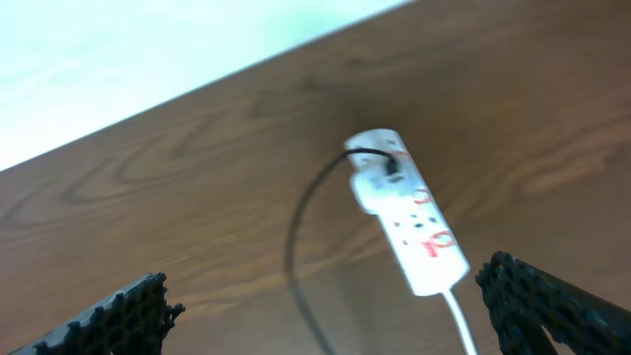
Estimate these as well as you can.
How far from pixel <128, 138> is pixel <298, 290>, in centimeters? 37.6 cm
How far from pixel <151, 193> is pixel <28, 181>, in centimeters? 24.3 cm
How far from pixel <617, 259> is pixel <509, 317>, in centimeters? 38.5 cm
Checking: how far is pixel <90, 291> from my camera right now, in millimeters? 440 mm
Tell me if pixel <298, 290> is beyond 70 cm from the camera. No
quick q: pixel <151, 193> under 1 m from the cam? Yes
